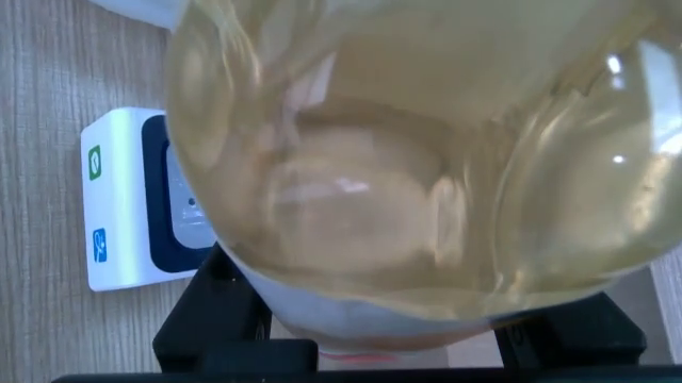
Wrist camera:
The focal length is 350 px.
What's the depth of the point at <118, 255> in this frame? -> Approximately 7.6 in.
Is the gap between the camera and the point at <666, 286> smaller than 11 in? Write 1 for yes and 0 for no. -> 1
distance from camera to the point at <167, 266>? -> Approximately 8.3 in.
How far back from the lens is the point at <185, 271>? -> Approximately 8.5 in.
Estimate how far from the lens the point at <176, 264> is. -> Approximately 8.4 in.
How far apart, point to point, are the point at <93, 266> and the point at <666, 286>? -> Approximately 12.4 in.
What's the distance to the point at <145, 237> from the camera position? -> Approximately 8.1 in.
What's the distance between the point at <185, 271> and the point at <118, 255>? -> Approximately 1.5 in.
